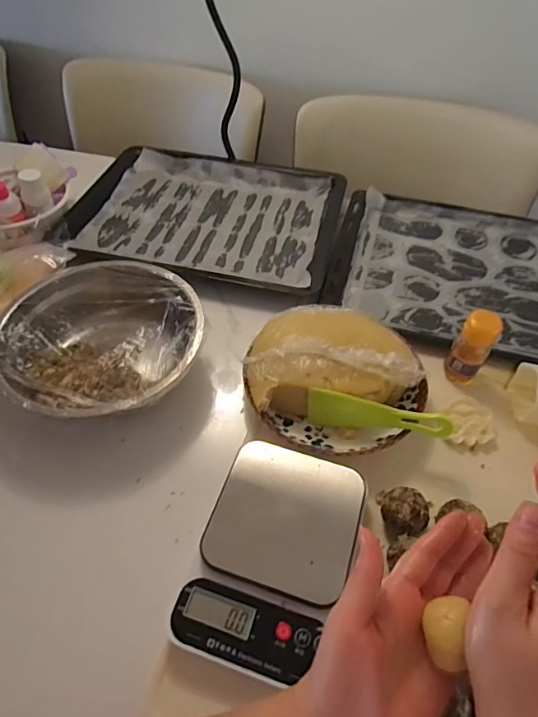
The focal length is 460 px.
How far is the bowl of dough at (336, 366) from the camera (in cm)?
49.0
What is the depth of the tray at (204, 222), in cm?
69.9
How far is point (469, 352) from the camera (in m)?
0.491
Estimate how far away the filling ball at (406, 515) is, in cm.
41.7
